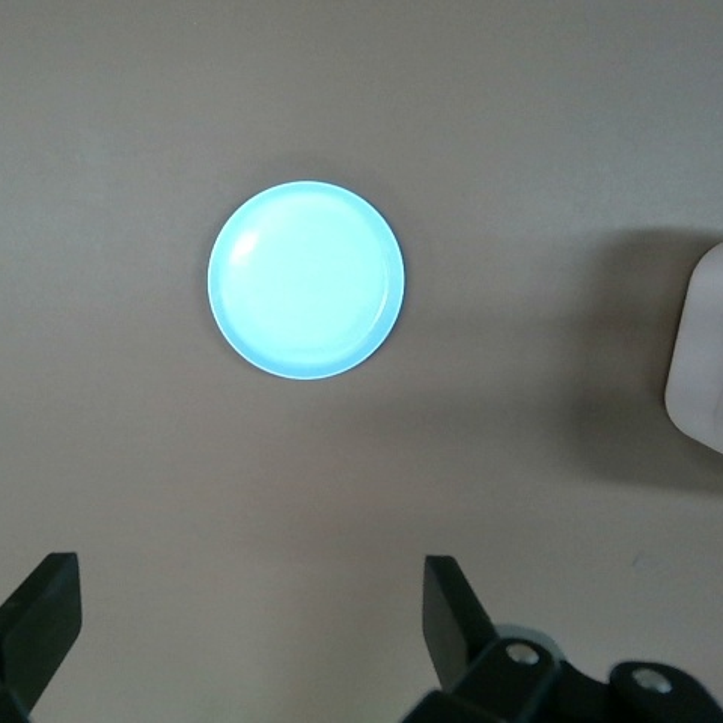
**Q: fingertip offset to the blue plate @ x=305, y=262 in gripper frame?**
Right 0.026 m / up 0.128 m / forward 0.410 m.

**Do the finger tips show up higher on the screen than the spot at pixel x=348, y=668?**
Yes.

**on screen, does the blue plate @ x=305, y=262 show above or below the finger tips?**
Above.

